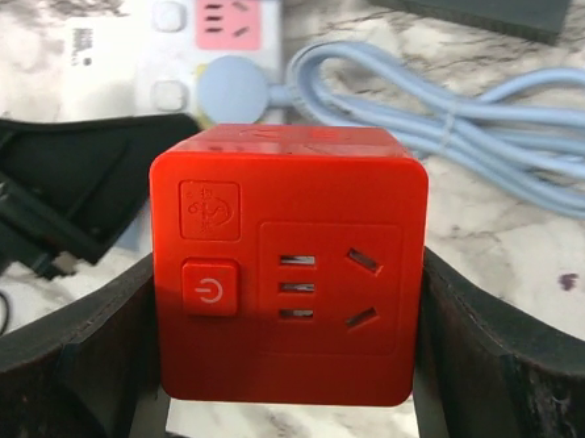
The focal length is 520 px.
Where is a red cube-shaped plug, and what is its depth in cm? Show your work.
Location: (288, 228)
Edge pixels: (154, 260), (421, 268)
Apparent size = √((421 − 154)² + (268 − 260)²) = 267 px
Real size ≈ 5.6 cm
Distance from the camera = focal length × real size ÷ apparent size = 520 × 5.6 ÷ 267 = 10.9 cm
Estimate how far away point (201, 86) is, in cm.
26.1
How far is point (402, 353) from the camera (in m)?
0.113
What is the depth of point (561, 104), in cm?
25.4
